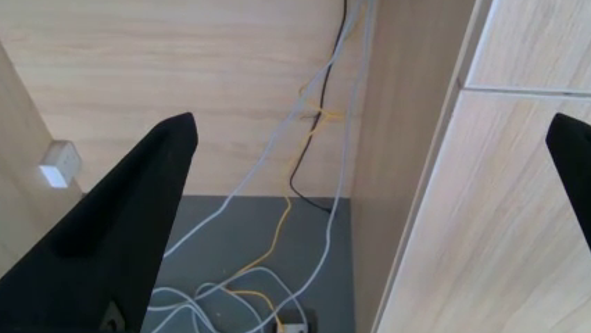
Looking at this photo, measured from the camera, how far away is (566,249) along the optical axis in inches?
19.54

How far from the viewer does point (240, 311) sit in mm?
1191

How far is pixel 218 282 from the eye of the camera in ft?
4.062

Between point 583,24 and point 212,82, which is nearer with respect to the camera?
point 583,24

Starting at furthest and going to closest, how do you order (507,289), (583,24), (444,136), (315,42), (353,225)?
(353,225), (315,42), (507,289), (444,136), (583,24)

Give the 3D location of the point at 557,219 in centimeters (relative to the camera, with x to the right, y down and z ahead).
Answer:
(27.5, 5.7, 45.3)

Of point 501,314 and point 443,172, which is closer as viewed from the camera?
point 443,172

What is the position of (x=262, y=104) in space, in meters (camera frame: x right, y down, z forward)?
(-0.073, -0.148, 1.120)

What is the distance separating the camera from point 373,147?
885mm

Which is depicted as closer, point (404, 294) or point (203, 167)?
point (404, 294)

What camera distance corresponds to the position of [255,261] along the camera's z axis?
1.262 metres

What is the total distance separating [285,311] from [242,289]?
0.424 ft

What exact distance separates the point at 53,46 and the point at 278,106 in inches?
19.78

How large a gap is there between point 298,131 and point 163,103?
338 millimetres

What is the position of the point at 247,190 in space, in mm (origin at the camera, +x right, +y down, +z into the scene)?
(-133, 73, 1380)

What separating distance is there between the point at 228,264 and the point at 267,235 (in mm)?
129

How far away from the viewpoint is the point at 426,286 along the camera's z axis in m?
0.602

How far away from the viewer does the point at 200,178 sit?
53.15 inches

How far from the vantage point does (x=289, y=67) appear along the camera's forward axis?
3.376 ft

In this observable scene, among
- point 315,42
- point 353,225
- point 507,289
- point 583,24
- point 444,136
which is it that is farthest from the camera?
point 353,225

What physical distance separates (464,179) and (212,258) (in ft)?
3.187

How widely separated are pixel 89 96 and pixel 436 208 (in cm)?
95.4

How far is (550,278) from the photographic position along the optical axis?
55.4 cm
